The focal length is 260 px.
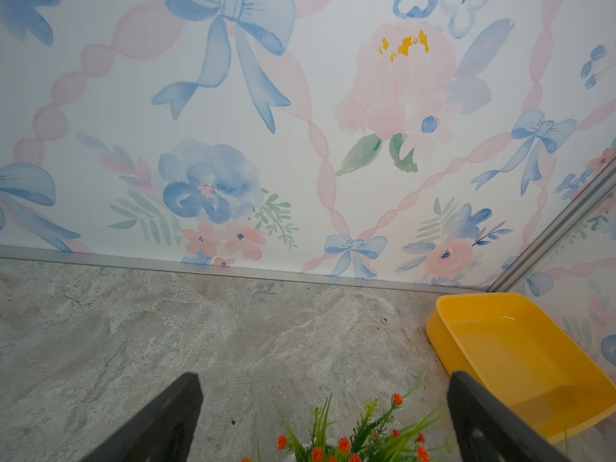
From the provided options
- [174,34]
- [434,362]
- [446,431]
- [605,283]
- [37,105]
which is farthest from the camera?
[605,283]

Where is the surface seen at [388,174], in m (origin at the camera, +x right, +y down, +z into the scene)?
(0.149, -0.096, 0.469)

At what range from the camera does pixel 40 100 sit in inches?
13.17

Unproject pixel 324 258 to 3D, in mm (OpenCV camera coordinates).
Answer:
(37, 57, 564)

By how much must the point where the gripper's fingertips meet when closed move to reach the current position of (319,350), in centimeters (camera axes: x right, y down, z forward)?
(1.3, 13.5, 33.4)

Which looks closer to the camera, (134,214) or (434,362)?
(134,214)

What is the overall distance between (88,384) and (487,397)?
1.344ft

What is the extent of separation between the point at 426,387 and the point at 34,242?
681mm

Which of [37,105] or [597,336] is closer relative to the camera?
[37,105]

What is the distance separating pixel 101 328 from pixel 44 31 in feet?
1.079

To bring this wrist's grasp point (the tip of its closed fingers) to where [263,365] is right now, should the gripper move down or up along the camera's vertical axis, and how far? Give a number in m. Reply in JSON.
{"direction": "down", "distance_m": 0.134}

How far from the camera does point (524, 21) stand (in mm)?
355

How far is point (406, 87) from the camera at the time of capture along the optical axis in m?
0.385

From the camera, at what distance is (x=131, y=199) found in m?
0.423

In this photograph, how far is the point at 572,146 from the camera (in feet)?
1.605

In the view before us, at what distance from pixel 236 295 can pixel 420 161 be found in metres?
0.401

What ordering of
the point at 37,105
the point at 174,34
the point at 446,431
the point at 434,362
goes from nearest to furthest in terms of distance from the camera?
1. the point at 174,34
2. the point at 37,105
3. the point at 446,431
4. the point at 434,362

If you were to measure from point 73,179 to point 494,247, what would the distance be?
862 millimetres

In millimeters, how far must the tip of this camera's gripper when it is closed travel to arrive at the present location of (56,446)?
347

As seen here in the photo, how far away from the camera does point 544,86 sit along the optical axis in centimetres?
41.2

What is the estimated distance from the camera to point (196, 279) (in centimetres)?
46.4

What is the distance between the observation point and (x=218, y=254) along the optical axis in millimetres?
509

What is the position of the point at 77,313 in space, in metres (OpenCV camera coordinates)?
(-0.310, 0.105, 0.371)

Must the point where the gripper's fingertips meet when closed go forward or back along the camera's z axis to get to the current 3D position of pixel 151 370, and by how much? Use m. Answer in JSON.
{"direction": "forward", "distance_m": 0.249}

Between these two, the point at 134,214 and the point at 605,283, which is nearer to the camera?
the point at 134,214

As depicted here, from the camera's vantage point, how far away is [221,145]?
0.395 m

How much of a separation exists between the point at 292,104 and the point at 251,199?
0.527 feet
